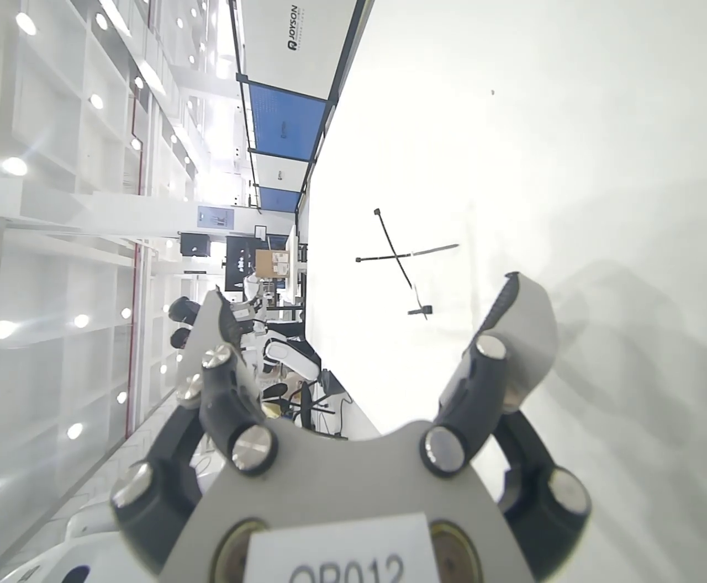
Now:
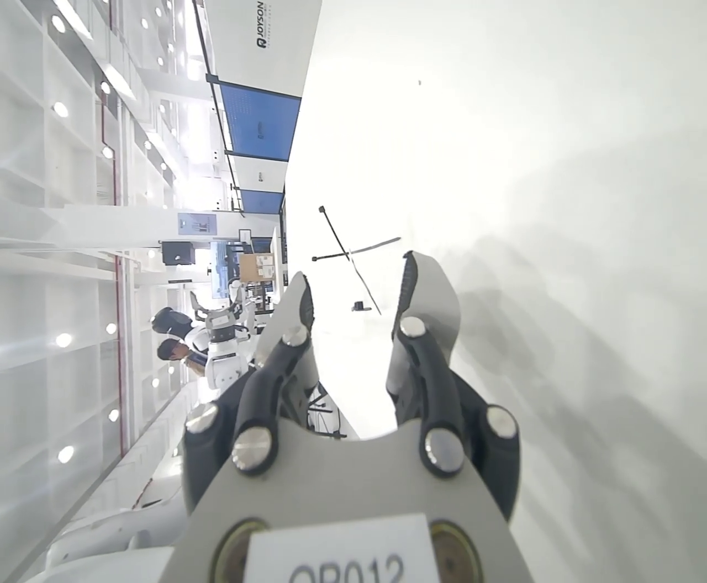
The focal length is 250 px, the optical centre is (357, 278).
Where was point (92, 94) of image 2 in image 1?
[126, 88]
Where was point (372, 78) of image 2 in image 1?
[432, 84]
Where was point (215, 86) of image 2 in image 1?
[244, 85]
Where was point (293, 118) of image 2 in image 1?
[318, 120]
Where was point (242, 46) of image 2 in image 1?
[273, 47]
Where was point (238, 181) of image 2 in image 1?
[258, 178]
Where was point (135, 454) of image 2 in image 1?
[139, 437]
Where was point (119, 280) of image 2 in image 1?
[137, 267]
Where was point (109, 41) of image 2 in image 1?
[145, 38]
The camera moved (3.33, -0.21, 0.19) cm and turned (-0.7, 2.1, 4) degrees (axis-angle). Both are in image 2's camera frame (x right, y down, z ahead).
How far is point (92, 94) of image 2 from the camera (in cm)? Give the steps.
Match in image 1: (126, 88)
Lens distortion: too large to triangulate
Depth ≈ 437.8 cm
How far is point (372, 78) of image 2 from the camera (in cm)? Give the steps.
Match in image 1: (432, 84)
Lens distortion: small
Corrected for the turn = (432, 84) rotated by (0.7, -2.1, -4) degrees = (409, 76)
Disparity in x = 409 - 372 = 37 px
Pixels from centre = 409 - 357 = 52 px
Depth = (focal length · move right - pixels from centre · move ahead) / disparity = (250 · 3.33 - 52 · 0.19) / 37 = (832.5 - 9.88) / 37 = 822.62 / 37 = 22.2 cm
